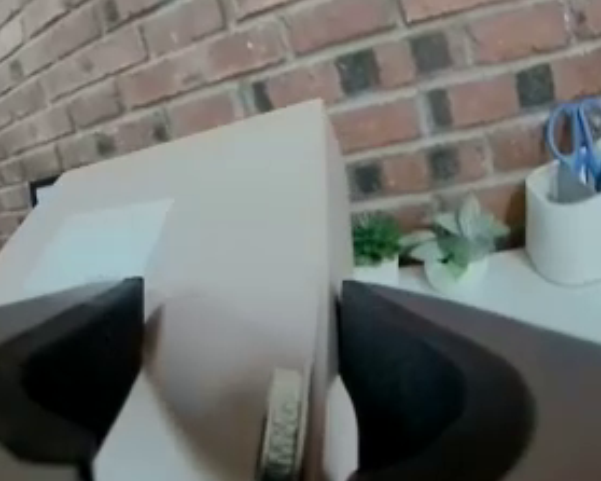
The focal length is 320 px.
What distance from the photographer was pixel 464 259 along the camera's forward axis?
298 mm

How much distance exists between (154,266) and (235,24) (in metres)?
0.308

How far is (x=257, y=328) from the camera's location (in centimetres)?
10.6

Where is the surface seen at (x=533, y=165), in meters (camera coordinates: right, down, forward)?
(0.261, -0.065, 0.332)

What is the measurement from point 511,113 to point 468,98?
5.1 centimetres

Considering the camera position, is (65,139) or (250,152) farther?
(65,139)

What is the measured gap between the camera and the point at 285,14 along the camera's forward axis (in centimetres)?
28.7

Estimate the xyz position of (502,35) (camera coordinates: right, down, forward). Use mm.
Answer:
(216, -185, 266)

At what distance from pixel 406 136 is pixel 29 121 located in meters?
0.621

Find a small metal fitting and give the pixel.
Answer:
(281,436)

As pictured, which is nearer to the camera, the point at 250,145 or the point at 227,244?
the point at 227,244

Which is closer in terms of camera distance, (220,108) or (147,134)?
(220,108)

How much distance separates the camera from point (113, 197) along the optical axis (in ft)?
0.470

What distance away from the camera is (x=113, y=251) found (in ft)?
0.416

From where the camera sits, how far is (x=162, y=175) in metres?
0.141

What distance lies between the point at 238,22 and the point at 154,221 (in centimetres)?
28.8

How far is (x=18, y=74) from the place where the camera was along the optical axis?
0.389 m

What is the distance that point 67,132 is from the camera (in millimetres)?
428
